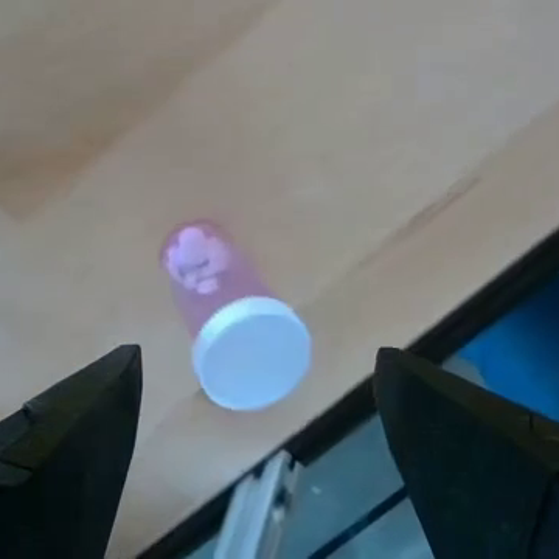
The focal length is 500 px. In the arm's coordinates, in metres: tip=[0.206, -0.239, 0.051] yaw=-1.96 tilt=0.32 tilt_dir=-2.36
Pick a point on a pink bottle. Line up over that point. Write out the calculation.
Pink bottle: at (252, 348)
Spot straight below the gripper: (268, 371)
Offset right in the picture ≈ -0.004 m
Offset up in the picture ≈ 0.007 m
Picture right, in the arm's axes = (cos(yaw), sin(yaw)) = (cos(-1.96), sin(-1.96)) = (-0.379, -0.925)
Picture up, in the arm's axes = (-sin(yaw), cos(yaw)) = (0.925, -0.379)
Move = offset right × picture right + offset up × picture up = -0.004 × (-0.379, -0.925) + 0.007 × (0.925, -0.379) = (0.008, 0.001) m
Target = tip + move = (0.206, -0.239) + (0.008, 0.001) = (0.214, -0.238) m
Length of the move = √(0.008² + 0.001²) = 0.008 m
Lined up to begin with (within 0.02 m)? 0.008 < 0.02, so yes
